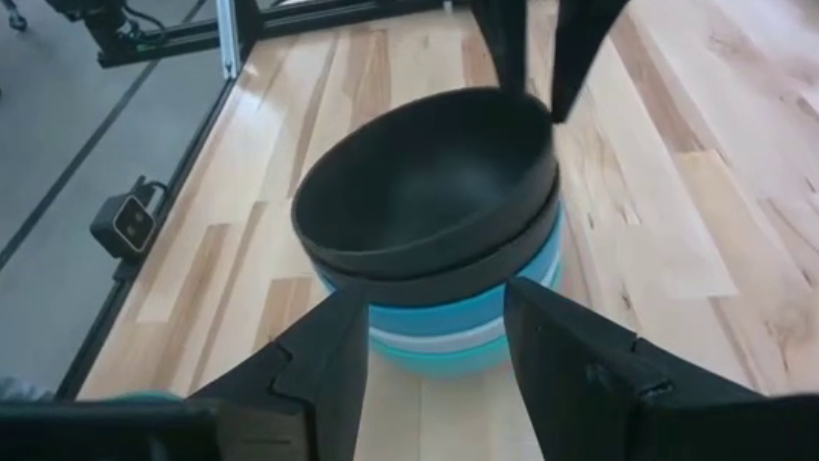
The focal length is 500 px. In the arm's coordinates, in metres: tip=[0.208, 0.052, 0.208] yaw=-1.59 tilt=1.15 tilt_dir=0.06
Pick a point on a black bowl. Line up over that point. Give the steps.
Black bowl: pixel (424, 175)
Spot straight below the gripper: below the image
Error right in the image ~ -0.009 m
Error up in the image ~ 0.173 m
Image right, in the arm's axes = (cos(yaw), sin(yaw)) = (cos(-1.59), sin(-1.59)) = (-0.019, -1.000)
Image up, in the arm's axes = (-sin(yaw), cos(yaw)) = (1.000, -0.019)
Move = error right * image right + error up * image up = -0.009 * (-0.019, -1.000) + 0.173 * (1.000, -0.019) = (0.173, 0.006) m
Target = tip + move = (0.208, 0.052) + (0.173, 0.006) = (0.381, 0.058) m
Distance to move = sqrt(0.173**2 + 0.006**2) = 0.173 m
Already lined up (within 0.02 m)? 0.173 >= 0.02, so no
